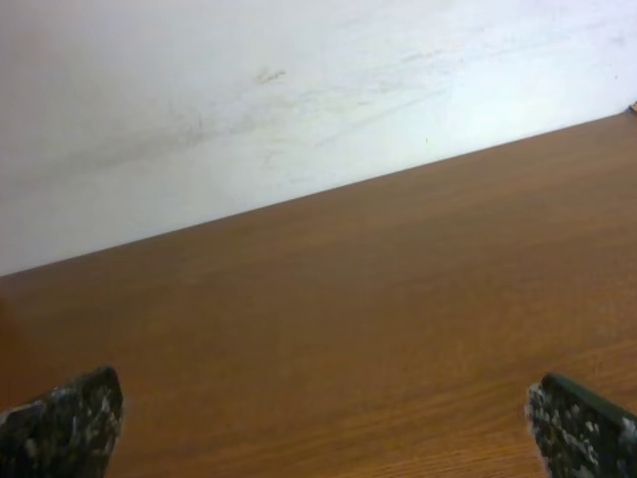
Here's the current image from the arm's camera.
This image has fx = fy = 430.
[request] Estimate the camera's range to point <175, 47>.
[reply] 53.5 centimeters from the camera.
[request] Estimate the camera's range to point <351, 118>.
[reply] 58.2 centimeters from the camera.
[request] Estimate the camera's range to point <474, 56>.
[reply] 54.6 centimeters from the camera.
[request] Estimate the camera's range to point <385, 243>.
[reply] 46.5 centimeters from the camera.
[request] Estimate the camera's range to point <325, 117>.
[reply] 58.1 centimeters from the camera.
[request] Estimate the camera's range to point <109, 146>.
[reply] 59.3 centimeters from the camera.
